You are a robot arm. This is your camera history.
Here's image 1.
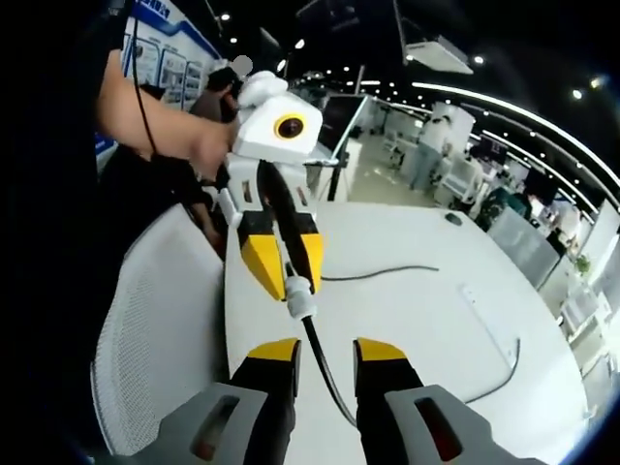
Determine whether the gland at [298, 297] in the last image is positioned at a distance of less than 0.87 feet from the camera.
Yep

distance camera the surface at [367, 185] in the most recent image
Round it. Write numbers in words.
Ten feet

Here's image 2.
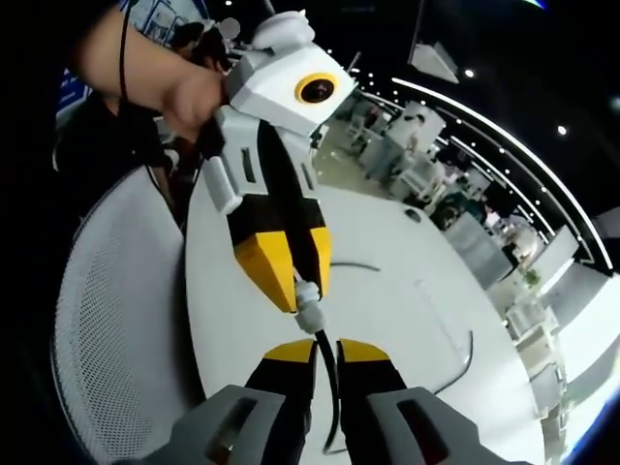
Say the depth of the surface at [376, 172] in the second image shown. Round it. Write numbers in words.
Twelve feet

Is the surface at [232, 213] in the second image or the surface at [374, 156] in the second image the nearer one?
The surface at [232, 213] in the second image

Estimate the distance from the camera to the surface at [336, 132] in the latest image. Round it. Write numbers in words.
Fifteen feet

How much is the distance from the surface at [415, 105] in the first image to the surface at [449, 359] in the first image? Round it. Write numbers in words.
Twenty-one feet

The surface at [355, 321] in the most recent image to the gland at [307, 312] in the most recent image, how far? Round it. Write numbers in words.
One foot

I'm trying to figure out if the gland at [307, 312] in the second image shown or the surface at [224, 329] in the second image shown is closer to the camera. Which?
The gland at [307, 312] in the second image shown

